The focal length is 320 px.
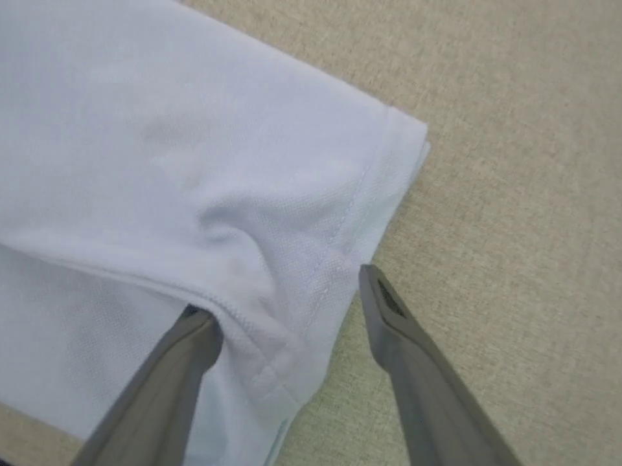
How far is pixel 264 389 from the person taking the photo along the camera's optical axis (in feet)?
0.377

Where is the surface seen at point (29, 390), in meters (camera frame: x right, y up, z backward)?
(-0.106, -0.059, -0.109)

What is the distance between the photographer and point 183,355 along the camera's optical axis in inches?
2.87

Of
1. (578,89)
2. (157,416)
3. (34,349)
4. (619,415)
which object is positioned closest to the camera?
(157,416)

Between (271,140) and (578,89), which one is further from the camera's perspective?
(578,89)

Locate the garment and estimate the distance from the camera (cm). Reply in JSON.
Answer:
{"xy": [111, 161], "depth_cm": 12.2}

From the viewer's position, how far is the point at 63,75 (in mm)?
124

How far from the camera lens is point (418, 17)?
168mm

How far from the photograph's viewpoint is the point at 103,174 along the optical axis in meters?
0.121

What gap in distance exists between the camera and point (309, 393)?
0.394 feet

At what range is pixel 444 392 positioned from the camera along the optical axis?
2.53 inches

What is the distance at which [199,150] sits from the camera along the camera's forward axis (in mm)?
127

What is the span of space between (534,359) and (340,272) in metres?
0.100

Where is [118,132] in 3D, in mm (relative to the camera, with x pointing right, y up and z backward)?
(-74, 39, -123)

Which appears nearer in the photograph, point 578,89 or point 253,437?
point 253,437

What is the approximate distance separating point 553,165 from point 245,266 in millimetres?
162

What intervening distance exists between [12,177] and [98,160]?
32mm

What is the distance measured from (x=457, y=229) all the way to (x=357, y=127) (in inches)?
2.50
